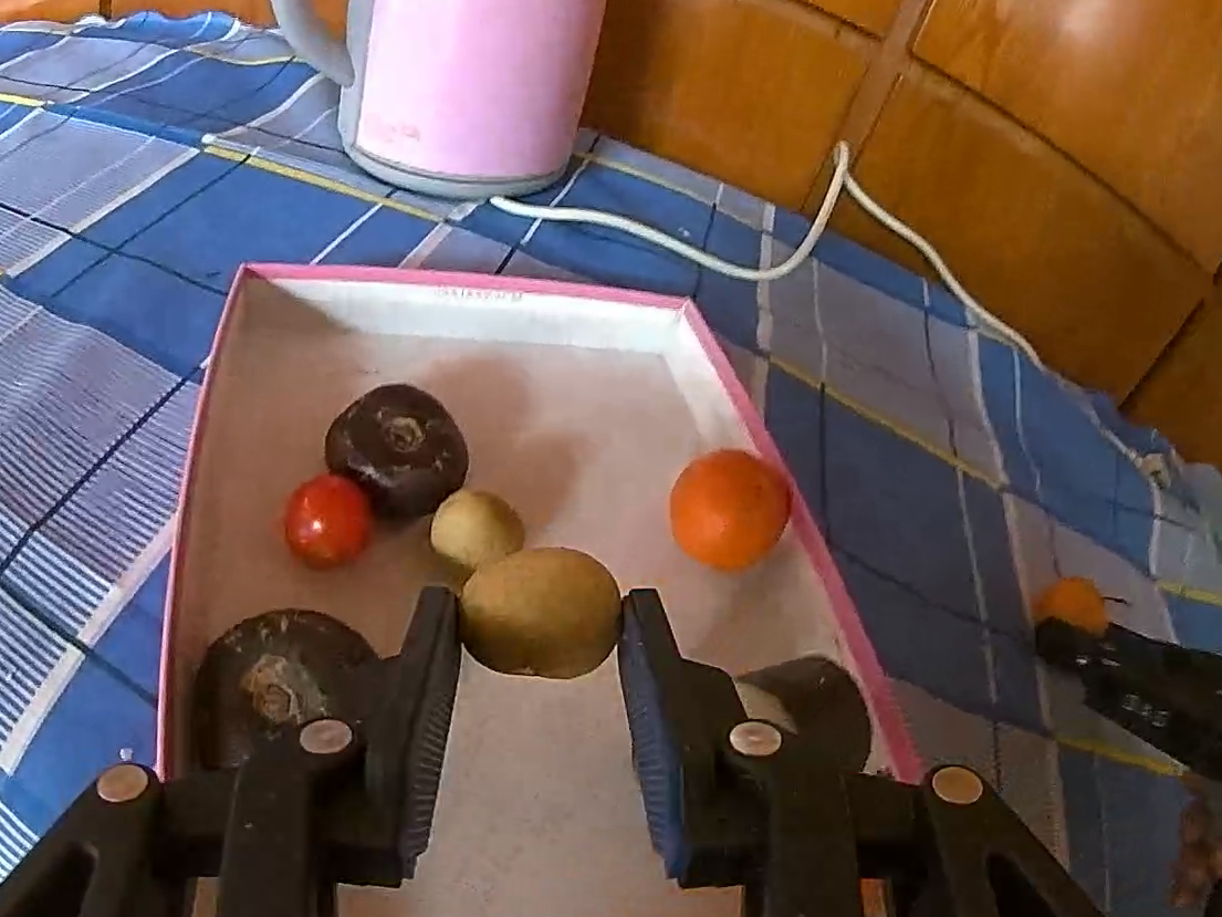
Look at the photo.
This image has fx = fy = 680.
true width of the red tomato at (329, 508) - 1.0 inches
